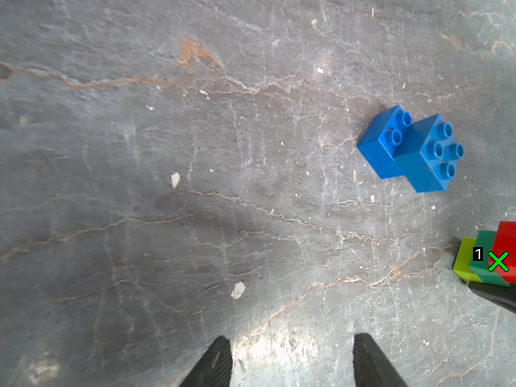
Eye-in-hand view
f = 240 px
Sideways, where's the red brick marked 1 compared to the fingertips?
right by 143 mm
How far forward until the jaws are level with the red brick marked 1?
~73 mm
